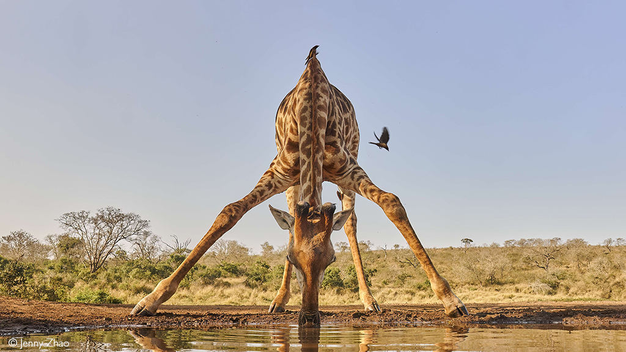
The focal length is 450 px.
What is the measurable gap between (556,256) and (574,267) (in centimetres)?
519

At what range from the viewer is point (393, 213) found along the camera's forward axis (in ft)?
21.9

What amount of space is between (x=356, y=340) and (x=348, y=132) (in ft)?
19.3

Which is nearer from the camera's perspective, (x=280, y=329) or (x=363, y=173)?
(x=280, y=329)

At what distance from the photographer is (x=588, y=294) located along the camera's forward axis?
19.2 meters

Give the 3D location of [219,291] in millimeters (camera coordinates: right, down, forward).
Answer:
(-3743, 4651, 17906)

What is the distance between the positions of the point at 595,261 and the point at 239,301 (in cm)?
2275

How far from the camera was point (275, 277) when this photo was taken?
70.0 feet

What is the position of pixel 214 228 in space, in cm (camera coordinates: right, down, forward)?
(-149, 79, 676)

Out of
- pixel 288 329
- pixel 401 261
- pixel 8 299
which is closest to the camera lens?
pixel 288 329

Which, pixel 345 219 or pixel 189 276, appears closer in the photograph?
pixel 345 219

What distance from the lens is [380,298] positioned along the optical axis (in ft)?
58.7

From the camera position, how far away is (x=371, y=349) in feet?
11.7

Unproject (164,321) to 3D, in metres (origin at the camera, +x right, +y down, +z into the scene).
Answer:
(-2.00, 1.96, 6.02)

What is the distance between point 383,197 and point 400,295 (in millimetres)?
12498

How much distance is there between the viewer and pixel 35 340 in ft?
13.8

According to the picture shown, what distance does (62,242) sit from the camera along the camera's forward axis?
33.9 metres

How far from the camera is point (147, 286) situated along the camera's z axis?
18.6 metres

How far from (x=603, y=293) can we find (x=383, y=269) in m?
12.7

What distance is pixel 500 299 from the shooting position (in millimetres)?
15852

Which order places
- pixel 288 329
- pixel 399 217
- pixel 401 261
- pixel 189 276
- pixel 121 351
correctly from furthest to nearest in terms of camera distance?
pixel 401 261 → pixel 189 276 → pixel 399 217 → pixel 288 329 → pixel 121 351

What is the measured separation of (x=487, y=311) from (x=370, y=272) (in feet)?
57.2
